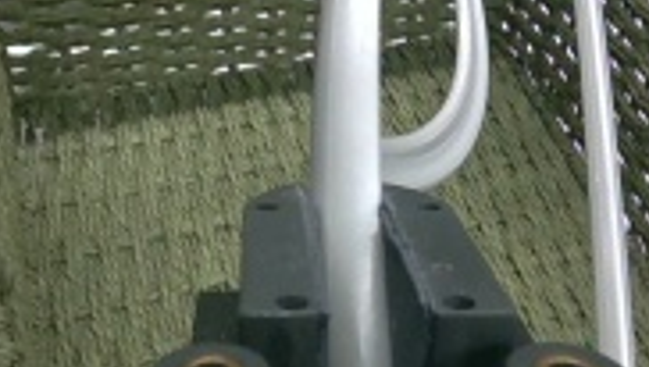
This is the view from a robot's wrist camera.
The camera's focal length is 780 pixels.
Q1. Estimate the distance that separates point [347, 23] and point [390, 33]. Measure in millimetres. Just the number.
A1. 273

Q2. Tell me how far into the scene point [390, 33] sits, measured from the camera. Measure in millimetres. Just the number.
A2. 390

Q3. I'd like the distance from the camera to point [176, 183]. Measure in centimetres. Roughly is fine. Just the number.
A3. 34

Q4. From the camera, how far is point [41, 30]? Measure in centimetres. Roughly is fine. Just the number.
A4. 32

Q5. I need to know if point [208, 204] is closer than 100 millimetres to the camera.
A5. No

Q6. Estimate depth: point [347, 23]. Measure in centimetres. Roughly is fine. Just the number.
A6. 12

